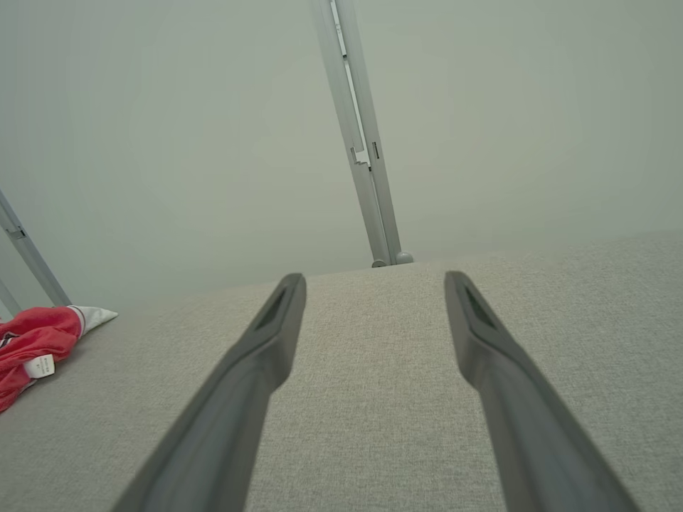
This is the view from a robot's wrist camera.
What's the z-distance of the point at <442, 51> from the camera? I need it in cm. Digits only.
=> 63.0
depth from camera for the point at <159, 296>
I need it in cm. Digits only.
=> 102.6
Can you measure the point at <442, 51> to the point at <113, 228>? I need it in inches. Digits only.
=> 35.5
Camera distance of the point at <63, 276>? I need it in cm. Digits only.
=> 107.0
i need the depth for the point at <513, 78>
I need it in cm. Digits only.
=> 62.0
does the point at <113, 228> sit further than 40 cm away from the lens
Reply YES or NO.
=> YES
